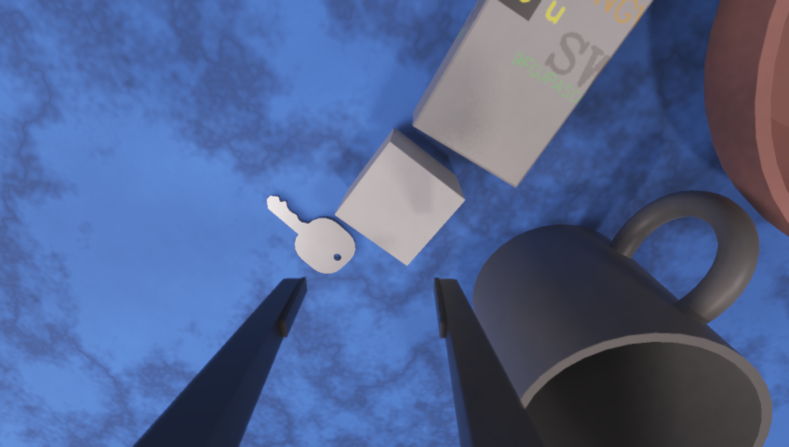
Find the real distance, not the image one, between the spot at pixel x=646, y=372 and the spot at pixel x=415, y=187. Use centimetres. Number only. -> 13
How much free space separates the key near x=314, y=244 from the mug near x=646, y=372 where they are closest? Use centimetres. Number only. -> 6
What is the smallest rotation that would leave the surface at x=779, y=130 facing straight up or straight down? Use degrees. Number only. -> 34
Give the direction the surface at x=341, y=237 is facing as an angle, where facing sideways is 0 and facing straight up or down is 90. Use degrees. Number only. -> 90
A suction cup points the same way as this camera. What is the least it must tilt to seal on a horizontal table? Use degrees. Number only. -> 22
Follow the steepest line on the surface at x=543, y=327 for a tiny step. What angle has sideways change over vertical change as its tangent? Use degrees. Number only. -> 0
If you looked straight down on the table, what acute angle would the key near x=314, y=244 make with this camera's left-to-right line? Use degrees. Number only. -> 44
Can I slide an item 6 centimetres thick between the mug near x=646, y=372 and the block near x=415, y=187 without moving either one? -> no
